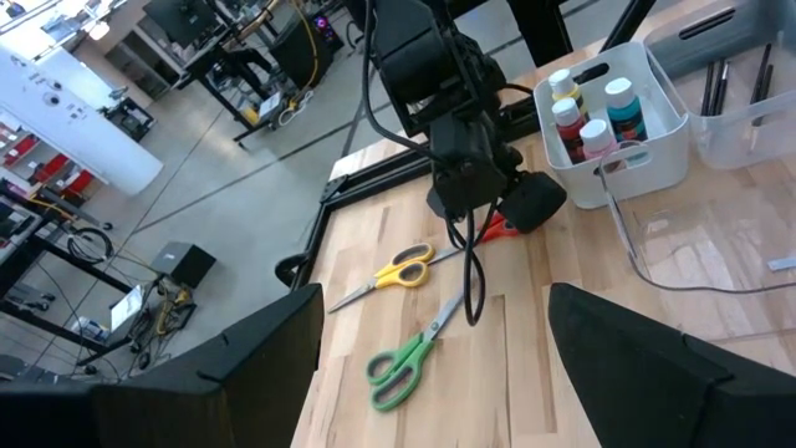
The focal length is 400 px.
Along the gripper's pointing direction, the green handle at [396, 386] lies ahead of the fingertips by 28.7 cm.
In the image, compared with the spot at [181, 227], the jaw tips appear lower.
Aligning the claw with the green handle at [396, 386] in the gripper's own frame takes 1.8 cm to the left and 28.4 cm down.
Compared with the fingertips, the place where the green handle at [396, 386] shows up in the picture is lower.
